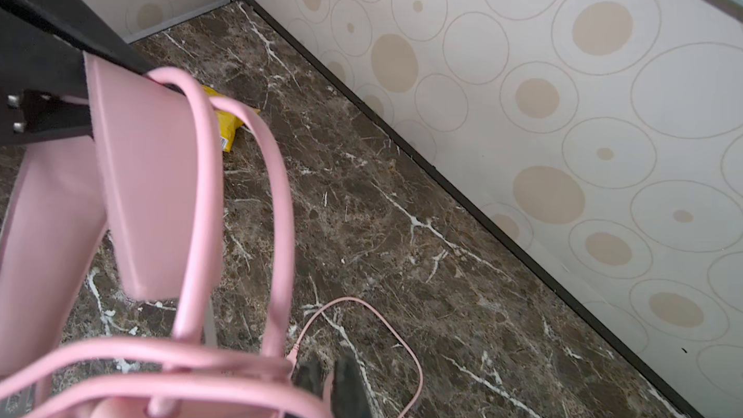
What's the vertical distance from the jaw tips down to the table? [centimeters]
41.3
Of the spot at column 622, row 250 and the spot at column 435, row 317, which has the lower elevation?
spot at column 435, row 317
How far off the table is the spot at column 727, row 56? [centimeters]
35.8
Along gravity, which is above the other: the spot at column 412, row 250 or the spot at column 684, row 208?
spot at column 684, row 208
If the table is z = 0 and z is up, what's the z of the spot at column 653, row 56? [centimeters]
32.4
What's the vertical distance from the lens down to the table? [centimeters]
51.8
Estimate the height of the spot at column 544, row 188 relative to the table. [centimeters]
10.1
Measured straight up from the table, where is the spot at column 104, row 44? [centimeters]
41.1
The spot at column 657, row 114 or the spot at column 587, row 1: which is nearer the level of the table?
spot at column 657, row 114
